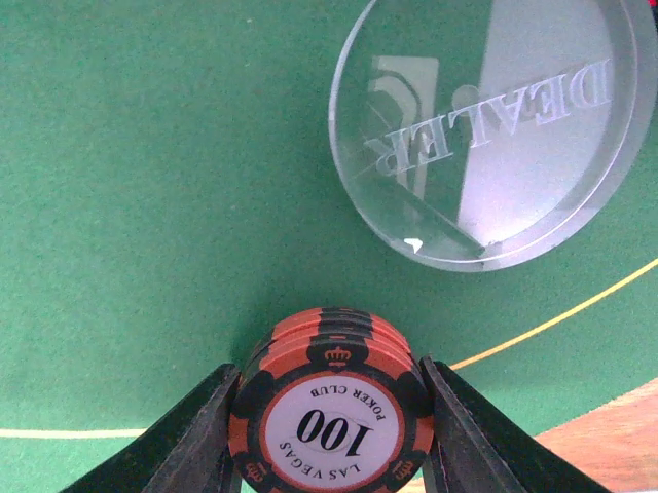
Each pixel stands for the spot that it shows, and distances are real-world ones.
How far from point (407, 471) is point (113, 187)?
8.1 cm

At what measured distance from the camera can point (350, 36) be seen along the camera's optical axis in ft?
0.231

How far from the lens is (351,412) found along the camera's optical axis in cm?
7.7

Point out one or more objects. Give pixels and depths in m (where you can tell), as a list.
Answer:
- green mat (135,205): 0.079 m
- clear disc (488,123)

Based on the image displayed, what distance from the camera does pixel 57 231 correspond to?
7.9 cm

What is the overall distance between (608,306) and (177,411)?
0.103 meters

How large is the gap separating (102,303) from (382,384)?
2.41 inches

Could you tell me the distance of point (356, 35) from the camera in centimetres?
7.1

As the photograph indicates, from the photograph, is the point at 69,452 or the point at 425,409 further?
the point at 69,452

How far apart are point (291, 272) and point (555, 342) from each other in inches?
2.82

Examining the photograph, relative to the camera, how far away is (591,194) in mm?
83

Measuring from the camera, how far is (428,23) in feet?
0.234

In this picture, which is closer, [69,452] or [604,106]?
[604,106]

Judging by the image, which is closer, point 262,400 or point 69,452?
point 262,400

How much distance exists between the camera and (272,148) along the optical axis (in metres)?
0.077

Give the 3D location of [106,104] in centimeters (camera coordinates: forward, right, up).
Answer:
(7.1, -4.0, 2.6)

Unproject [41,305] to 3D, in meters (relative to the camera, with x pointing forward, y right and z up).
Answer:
(0.084, -0.061, -0.012)

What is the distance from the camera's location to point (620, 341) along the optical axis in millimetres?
106
